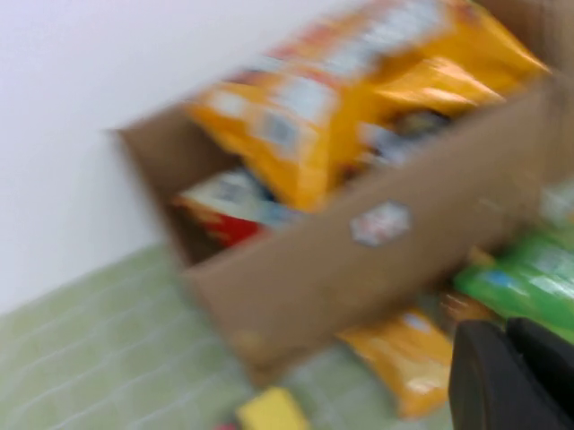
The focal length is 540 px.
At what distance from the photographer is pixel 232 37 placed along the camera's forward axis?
1.720ft

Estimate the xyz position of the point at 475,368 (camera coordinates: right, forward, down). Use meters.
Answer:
(0.033, 0.093, 0.025)

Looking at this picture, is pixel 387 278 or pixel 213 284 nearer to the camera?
pixel 213 284

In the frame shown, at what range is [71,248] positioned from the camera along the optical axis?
1.995ft

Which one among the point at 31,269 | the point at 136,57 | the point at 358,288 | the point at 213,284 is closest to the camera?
the point at 213,284

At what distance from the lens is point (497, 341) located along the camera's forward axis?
9.8 centimetres

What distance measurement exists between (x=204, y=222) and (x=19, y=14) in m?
0.232

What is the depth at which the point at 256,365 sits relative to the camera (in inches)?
17.31

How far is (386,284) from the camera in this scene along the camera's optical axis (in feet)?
1.425

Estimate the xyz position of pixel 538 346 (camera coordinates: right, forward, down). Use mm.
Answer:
(45, 97, 22)

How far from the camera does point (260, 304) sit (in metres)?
0.394

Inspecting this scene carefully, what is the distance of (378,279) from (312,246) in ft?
0.264

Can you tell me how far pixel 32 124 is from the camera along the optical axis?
50.8cm

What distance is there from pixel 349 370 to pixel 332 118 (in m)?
0.220

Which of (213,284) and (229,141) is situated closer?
(213,284)

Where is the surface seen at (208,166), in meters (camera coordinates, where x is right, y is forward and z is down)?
(-0.080, 0.570, -0.059)

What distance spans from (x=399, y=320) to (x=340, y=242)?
0.408ft

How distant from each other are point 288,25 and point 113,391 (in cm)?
39.5

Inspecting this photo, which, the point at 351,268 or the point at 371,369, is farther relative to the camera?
the point at 371,369

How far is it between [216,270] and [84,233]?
302 mm

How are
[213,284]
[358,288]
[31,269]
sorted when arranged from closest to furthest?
1. [213,284]
2. [358,288]
3. [31,269]

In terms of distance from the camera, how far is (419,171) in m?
0.373

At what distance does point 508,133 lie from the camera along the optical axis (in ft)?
1.276
